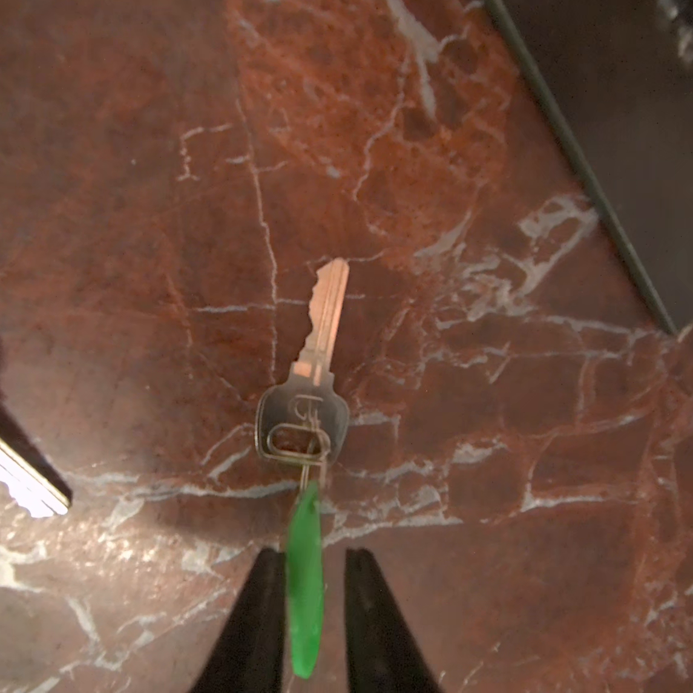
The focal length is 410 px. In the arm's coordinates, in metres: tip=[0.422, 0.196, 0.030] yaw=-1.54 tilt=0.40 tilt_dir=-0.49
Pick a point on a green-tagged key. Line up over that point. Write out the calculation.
Green-tagged key: at (307, 407)
Going straight down, the gripper lands at: (308, 542)
Error right in the image ~ 0.002 m
Error up in the image ~ 0.029 m
Image right, in the arm's axes = (cos(yaw), sin(yaw)) = (cos(-1.54), sin(-1.54)) = (0.031, -1.000)
Image up, in the arm's axes = (-sin(yaw), cos(yaw)) = (1.000, 0.031)
Move = error right * image right + error up * image up = 0.002 * (0.031, -1.000) + 0.029 * (1.000, 0.031) = (0.029, -0.001) m
Goal = tip + move = (0.422, 0.196) + (0.029, -0.001) = (0.451, 0.195) m
Distance to move = sqrt(0.029**2 + (-0.001)**2) = 0.029 m
Already lined up (within 0.02 m)? 0.029 >= 0.02, so no
